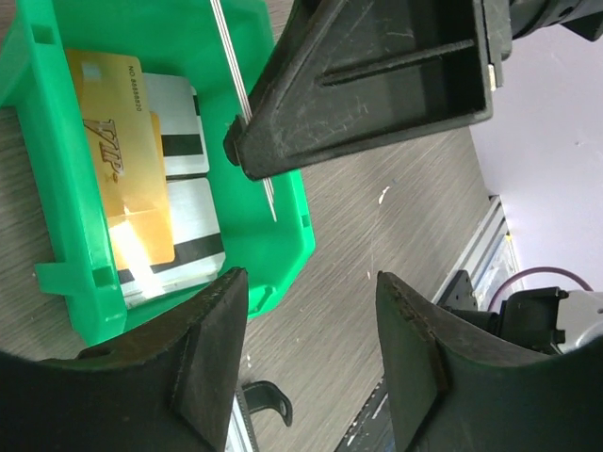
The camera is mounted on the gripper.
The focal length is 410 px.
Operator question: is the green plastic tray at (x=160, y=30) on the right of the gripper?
no

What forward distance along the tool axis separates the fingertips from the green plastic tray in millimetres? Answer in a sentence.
It's 127 mm.

